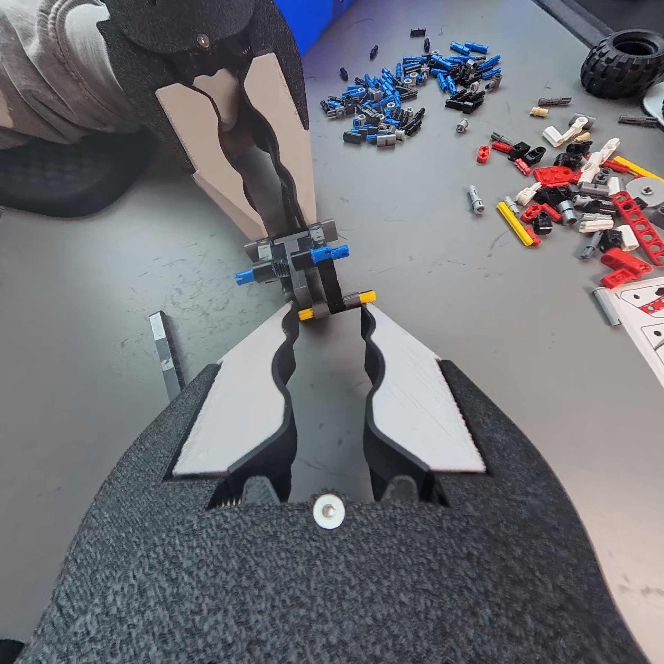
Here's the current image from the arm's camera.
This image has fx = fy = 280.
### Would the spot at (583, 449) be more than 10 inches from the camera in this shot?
No.

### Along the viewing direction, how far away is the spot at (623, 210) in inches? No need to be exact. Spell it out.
Seven inches.

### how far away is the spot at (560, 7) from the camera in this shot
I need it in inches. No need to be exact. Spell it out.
Twelve inches.

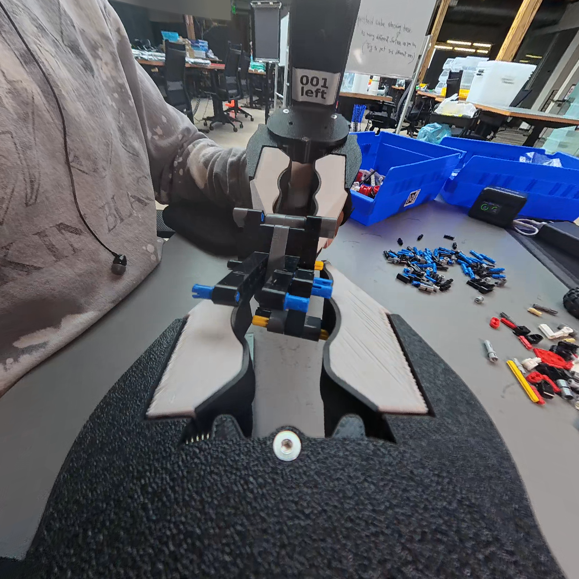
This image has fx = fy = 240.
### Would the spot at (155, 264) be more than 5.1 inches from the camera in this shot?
Yes.

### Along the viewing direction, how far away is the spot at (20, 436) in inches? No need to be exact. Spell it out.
Six inches.

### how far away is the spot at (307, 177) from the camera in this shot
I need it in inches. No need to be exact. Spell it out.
Nine inches.

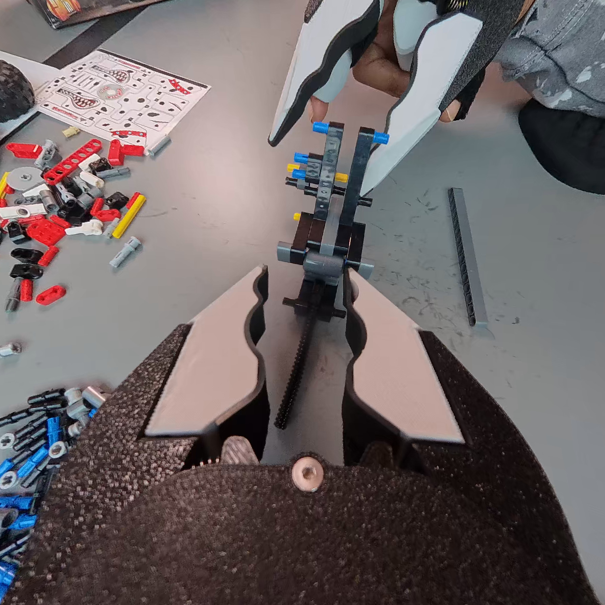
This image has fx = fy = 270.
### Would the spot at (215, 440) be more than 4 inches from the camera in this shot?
No.

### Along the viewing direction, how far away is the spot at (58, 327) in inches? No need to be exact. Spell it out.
Seven inches.

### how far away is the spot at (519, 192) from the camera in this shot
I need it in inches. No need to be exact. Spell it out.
Nine inches.

